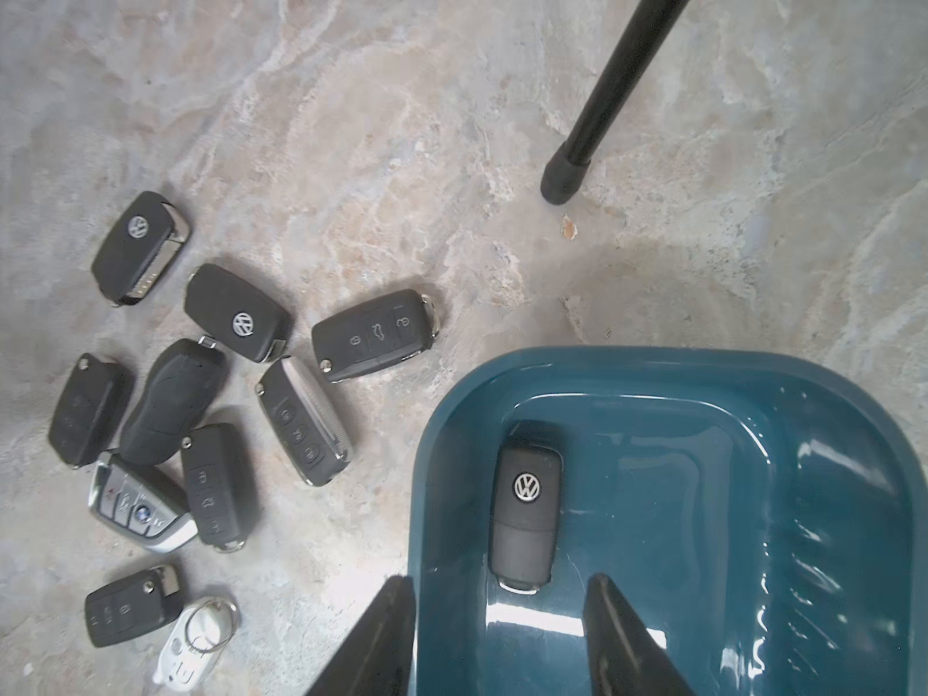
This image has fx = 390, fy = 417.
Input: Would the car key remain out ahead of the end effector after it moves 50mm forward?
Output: Yep.
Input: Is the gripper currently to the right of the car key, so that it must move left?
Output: Nope.
